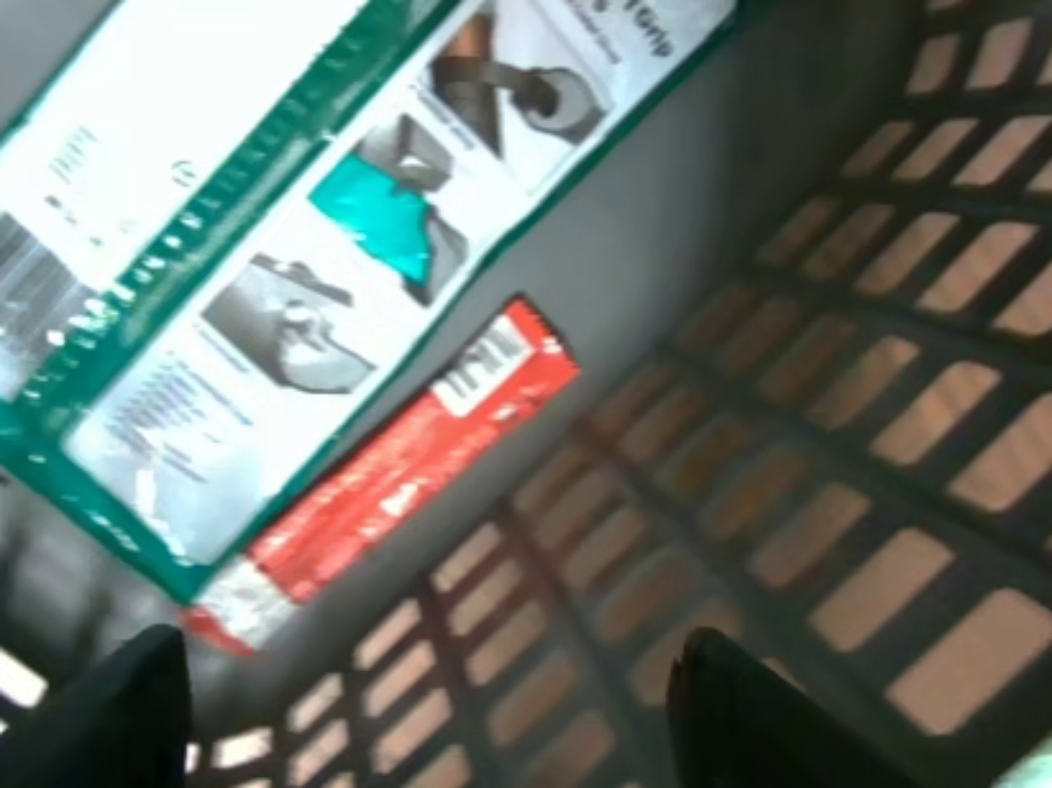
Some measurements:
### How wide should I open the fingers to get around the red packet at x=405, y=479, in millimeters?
28 millimeters.

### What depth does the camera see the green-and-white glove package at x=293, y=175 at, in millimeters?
245 millimeters.

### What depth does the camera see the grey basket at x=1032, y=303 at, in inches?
6.9 inches.

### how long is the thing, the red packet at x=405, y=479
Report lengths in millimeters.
154 millimeters.

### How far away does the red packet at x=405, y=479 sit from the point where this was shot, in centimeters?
27.4 centimeters.

